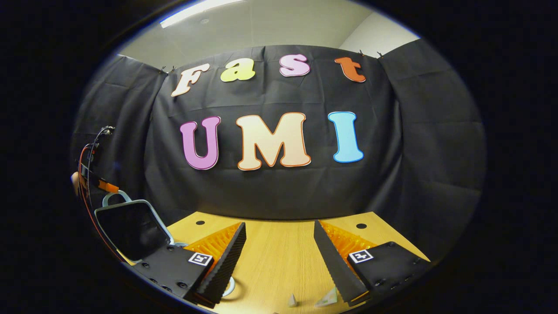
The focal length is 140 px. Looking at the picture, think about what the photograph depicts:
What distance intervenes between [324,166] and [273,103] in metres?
0.463

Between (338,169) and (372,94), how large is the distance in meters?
0.619

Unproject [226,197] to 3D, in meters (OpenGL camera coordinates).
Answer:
(-0.287, -0.227, -0.694)

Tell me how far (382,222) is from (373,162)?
15.39 inches

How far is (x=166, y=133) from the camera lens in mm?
685

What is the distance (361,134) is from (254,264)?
85.8cm

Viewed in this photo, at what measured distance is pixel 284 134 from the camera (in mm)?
679

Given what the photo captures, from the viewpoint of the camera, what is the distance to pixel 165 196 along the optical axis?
2.257 feet

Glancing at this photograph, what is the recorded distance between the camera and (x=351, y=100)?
26.45 inches

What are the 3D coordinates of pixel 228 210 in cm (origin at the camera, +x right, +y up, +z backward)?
(-28.6, -31.9, -70.3)

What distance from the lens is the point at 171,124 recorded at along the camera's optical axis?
690 mm

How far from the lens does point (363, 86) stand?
663mm

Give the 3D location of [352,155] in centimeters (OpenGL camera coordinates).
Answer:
(39.1, 3.6, -66.9)

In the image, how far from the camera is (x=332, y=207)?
26.90 inches

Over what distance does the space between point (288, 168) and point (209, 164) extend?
419 millimetres

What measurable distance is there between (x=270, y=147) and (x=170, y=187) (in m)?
0.740

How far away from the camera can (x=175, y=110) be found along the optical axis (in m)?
0.690

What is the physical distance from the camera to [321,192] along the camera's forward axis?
2.232 ft
